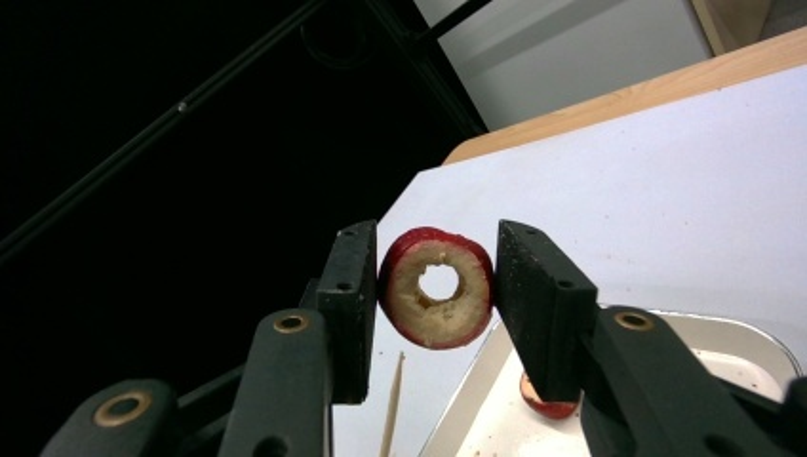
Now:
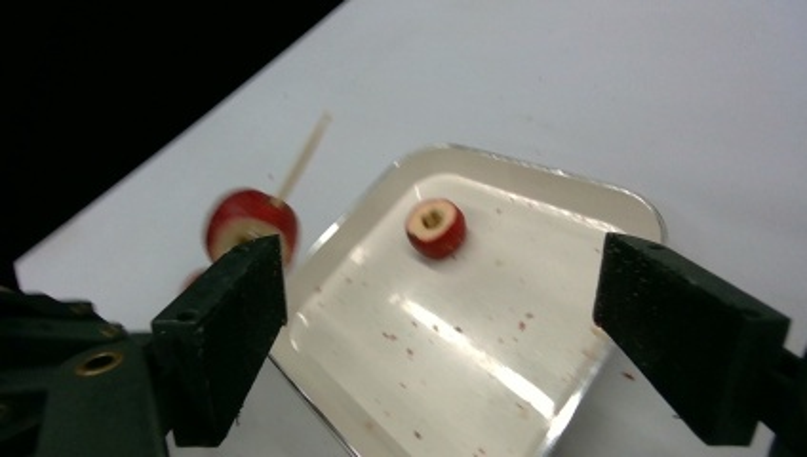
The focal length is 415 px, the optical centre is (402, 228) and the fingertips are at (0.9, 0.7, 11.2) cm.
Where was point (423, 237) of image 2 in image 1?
[538, 401]
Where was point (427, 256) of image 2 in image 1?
[548, 416]
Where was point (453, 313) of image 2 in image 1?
out of view
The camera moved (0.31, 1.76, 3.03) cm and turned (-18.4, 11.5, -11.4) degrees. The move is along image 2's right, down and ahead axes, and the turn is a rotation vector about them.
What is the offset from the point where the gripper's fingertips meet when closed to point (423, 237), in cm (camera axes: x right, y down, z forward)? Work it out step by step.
Same point in image 1: (538, 401)
Lens distortion: small
With the camera's turn undone = (538, 401) rotated by (18.4, -11.5, 11.4) degrees = (423, 268)
Disparity in y = 268 - 237 = 31 px
Pixels from centre = 268 - 228 = 40 px
Depth = (focal length · move down - pixels from centre · move ahead) / disparity = (415 · 1.76 - 40 · 3.03) / 31 = (730.4 - 121.2) / 31 = 609.2 / 31 = 19.7 cm
Right of the camera = (x - centre x) · depth / focal length = (423 - 402) · 19.7 / 415 = 1.0 cm
Down from the camera = (y - centre y) · depth / focal length = (237 - 228) · 19.7 / 415 = 0.4 cm
Offset = (right, down, depth) - fingertips = (1.0, 0.4, 19.7) - (0.9, 0.7, 11.2) = (0.1, -0.3, 8.5) cm
Between the fingers? no
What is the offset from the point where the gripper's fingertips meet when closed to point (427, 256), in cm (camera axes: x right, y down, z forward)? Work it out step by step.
Same point in image 1: (548, 416)
Lens distortion: small, but the point shifts too little to triangulate reliably
Estimated depth ≈ 20.8 cm
Right of the camera = (x - centre x) · depth / focal length = (427 - 402) · 20.8 / 415 = 1.3 cm
Down from the camera = (y - centre y) · depth / focal length = (256 - 228) · 20.8 / 415 = 1.4 cm
Offset = (right, down, depth) - fingertips = (1.3, 1.4, 20.8) - (0.9, 0.7, 11.2) = (0.4, 0.7, 9.6) cm
Between the fingers? no
